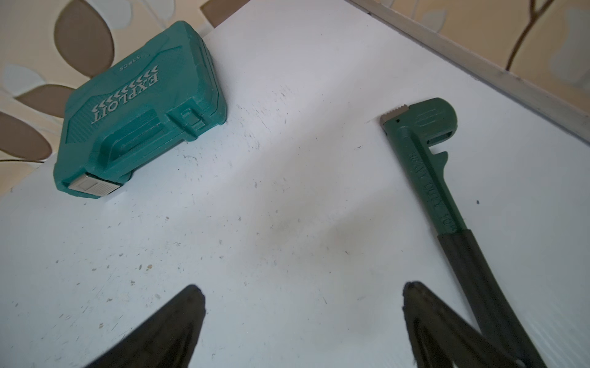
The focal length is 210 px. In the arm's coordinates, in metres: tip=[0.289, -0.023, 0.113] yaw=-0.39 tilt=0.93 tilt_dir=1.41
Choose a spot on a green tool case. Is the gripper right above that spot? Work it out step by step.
Green tool case: pixel (148, 105)
Going straight down, the gripper lands at: (339, 292)
Offset right in the image ≈ -0.235 m
Offset up in the image ≈ 0.211 m
Image right, in the arm's axes = (cos(yaw), sin(yaw)) = (cos(-0.39), sin(-0.39)) = (0.925, -0.380)
Image up, in the arm's axes = (-sin(yaw), cos(yaw)) = (0.380, 0.925)
Move = offset right × image right + offset up × image up = -0.235 × (0.925, -0.380) + 0.211 × (0.380, 0.925) = (-0.137, 0.284) m
Goal = tip + move = (0.289, -0.023) + (-0.137, 0.284) = (0.152, 0.261) m
Distance to move = √((-0.137)² + 0.284²) = 0.315 m
Lined up (within 0.02 m)? 0.315 ≥ 0.02, so no
